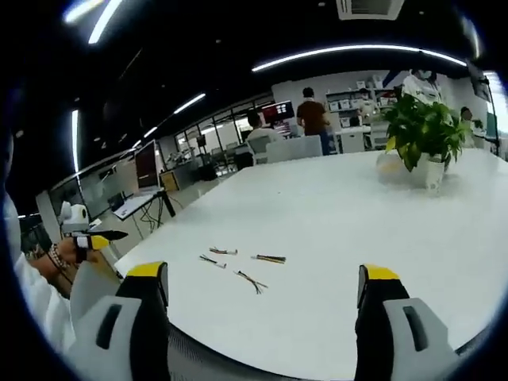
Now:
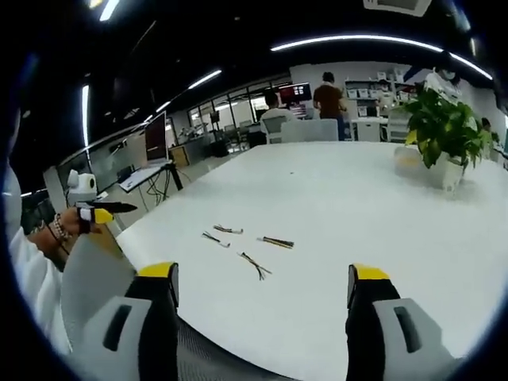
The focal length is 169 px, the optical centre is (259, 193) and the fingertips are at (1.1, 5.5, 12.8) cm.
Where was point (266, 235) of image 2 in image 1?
[259, 253]
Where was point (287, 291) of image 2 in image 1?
[283, 302]
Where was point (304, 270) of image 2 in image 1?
[297, 281]
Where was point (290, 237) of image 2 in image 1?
[281, 253]
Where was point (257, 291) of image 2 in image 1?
[255, 304]
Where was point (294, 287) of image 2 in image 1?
[290, 298]
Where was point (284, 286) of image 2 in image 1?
[280, 298]
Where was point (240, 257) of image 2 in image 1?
[237, 275]
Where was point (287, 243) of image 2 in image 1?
[280, 258]
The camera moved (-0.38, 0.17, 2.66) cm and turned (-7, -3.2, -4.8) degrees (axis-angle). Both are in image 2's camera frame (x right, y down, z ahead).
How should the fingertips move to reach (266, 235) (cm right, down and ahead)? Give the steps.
Same point in image 1: (259, 253)
Lens distortion: small
With the camera's turn undone = (259, 253) rotated by (7, 3.2, 4.8) degrees = (264, 231)
Shift in y = 231 − 235 = -4 px, too small to triangulate
Estimated depth ≈ 36.9 cm
Right of the camera ≈ 1.6 cm
Down from the camera ≈ 9.4 cm
Offset = (right, down, depth) − fingertips = (1.6, 9.4, 36.9) − (1.1, 5.5, 12.8) = (0.5, 3.9, 24.1) cm
Between the fingers? no
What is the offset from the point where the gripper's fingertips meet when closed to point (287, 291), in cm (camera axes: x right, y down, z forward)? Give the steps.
Same point in image 1: (283, 302)
Lens distortion: too large to triangulate
Estimated depth ≈ 23.2 cm
Right of the camera ≈ 4.5 cm
Down from the camera ≈ 15.5 cm
Offset = (right, down, depth) − fingertips = (4.5, 15.5, 23.2) − (1.1, 5.5, 12.8) = (3.4, 10.0, 10.4) cm
Between the fingers? no
